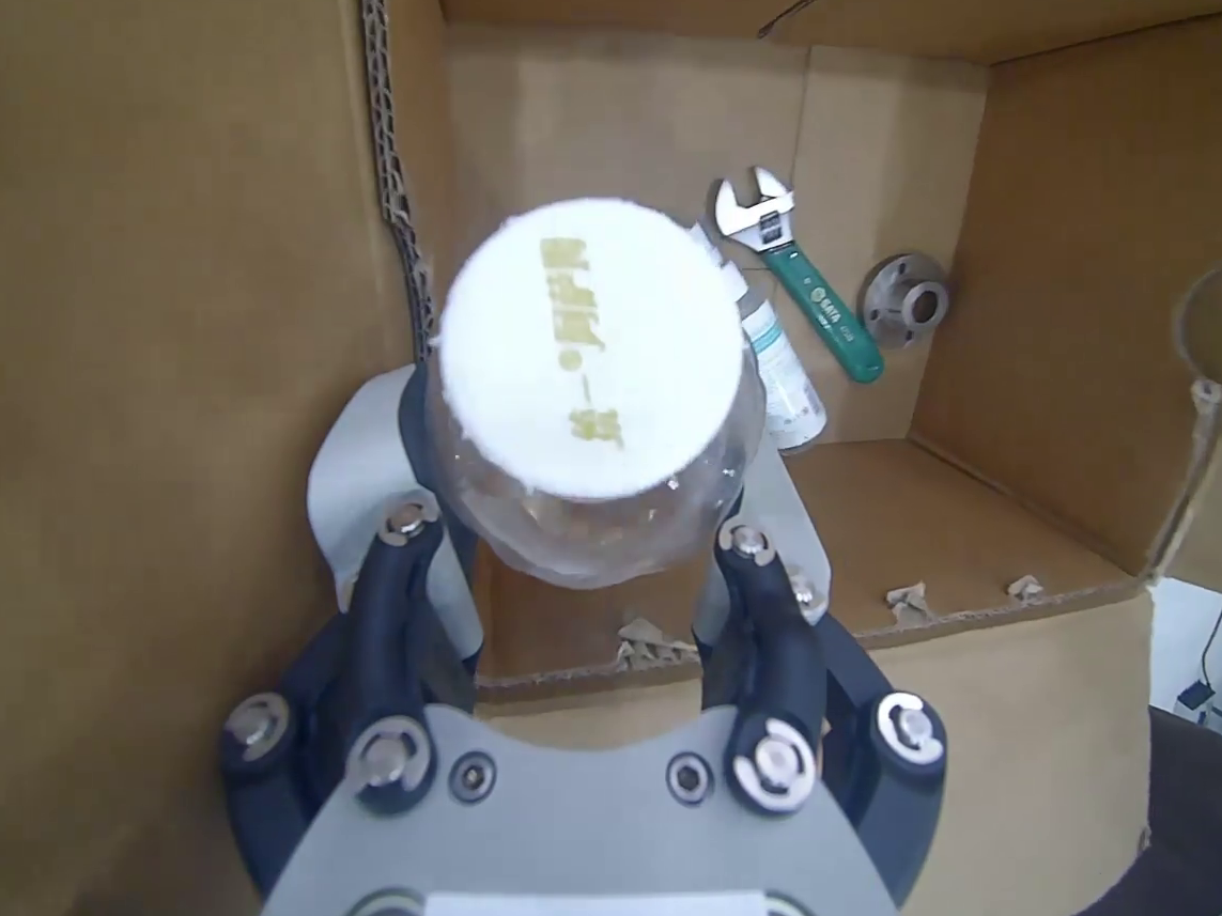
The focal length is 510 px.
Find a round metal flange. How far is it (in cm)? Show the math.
Position in the image: (907, 296)
Opposite edges: (864, 327), (943, 269)
Size in the image = √((943 - 864)² + (327 - 269)²) = 98 px
Real size ≈ 5.9 cm
Distance = focal length × real size / size in the image = 510 × 5.9 / 98 = 30.7 cm
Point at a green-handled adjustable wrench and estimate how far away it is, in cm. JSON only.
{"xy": [759, 226], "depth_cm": 27.8}
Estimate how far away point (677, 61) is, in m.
0.250
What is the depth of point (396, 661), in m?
0.076
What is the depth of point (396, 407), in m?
0.111
